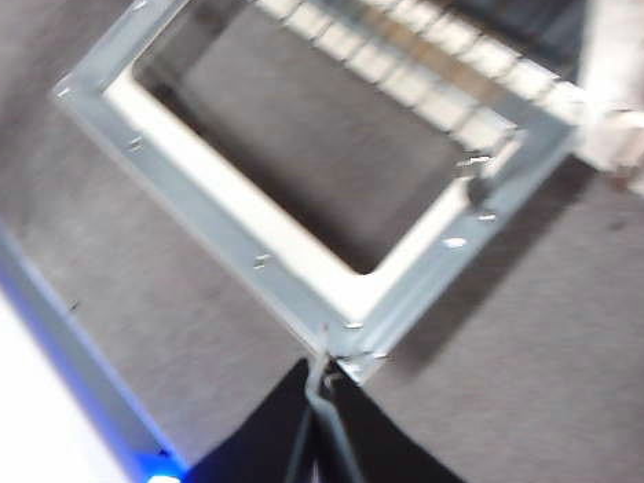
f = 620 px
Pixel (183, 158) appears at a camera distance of 377 millimeters.
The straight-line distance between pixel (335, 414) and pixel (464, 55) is 257 millimeters.
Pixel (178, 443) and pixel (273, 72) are 248 millimeters apart.
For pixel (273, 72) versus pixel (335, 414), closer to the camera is pixel (335, 414).
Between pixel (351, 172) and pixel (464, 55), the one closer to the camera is pixel (464, 55).
